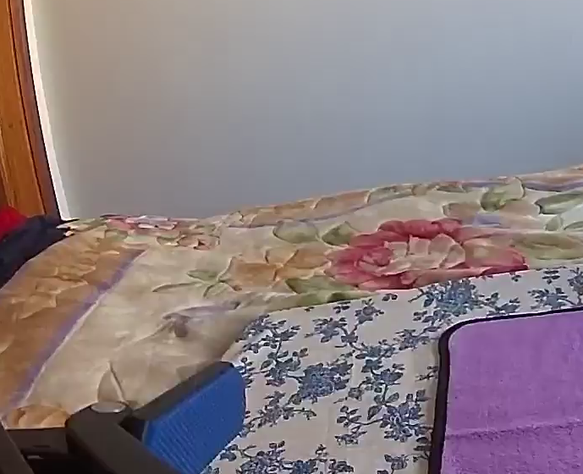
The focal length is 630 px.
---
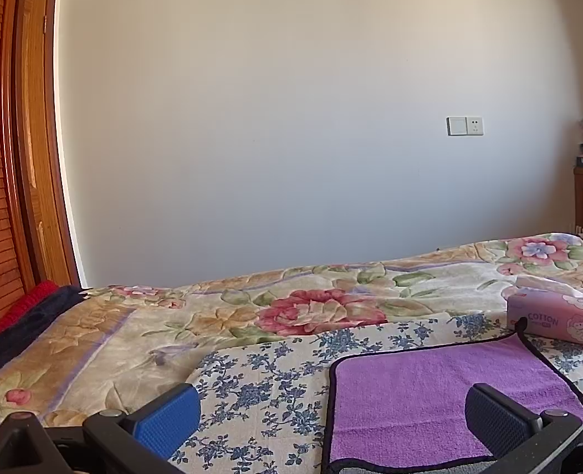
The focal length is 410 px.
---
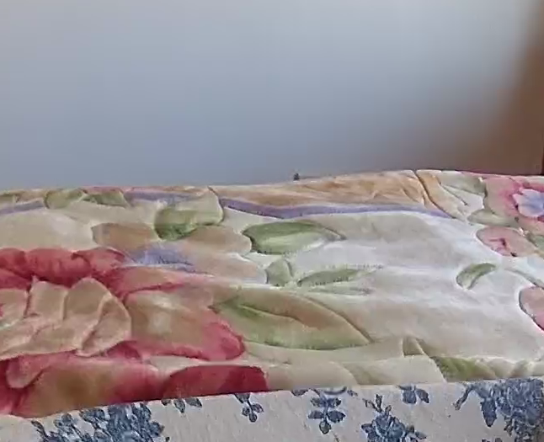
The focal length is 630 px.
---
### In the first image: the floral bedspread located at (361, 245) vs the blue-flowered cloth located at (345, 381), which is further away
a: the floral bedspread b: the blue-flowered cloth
a

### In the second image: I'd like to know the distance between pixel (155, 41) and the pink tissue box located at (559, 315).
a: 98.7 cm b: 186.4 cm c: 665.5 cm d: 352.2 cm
b

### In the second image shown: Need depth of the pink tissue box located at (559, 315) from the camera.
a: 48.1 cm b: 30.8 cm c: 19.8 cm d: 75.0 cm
a

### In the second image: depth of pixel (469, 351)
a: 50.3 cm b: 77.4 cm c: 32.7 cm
a

